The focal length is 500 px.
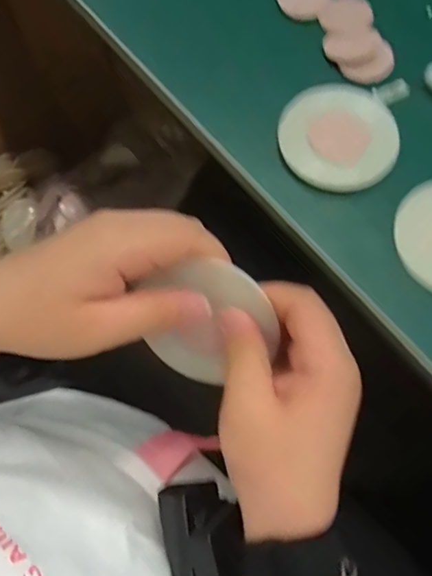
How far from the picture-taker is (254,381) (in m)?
0.255

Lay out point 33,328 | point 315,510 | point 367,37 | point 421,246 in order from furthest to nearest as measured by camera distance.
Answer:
point 367,37
point 421,246
point 33,328
point 315,510

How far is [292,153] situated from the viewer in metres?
0.365

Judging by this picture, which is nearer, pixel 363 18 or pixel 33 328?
pixel 33 328

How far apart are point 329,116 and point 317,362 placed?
20.8cm

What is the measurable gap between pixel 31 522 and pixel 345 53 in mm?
387

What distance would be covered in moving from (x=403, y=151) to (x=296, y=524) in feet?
0.877

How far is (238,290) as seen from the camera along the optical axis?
27.2 centimetres

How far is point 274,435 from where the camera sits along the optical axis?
0.800ft

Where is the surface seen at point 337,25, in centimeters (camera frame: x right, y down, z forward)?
(10.0, -21.6, 40.7)

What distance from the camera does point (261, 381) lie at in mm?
254

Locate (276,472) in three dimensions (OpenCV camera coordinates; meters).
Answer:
(0.029, 0.088, 0.240)

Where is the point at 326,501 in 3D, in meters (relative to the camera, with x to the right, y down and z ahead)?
(0.054, 0.103, 0.242)

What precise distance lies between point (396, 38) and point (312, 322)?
0.278 meters

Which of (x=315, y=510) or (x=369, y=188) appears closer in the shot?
(x=315, y=510)

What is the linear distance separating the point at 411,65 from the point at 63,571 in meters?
0.412

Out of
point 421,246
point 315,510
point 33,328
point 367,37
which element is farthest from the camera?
point 367,37

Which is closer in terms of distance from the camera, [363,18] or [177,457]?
[177,457]

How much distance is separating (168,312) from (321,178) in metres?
0.169

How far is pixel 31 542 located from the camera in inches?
8.95

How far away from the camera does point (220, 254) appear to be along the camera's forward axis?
270 mm

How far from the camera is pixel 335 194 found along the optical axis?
14.25 inches

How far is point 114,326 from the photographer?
0.851 feet
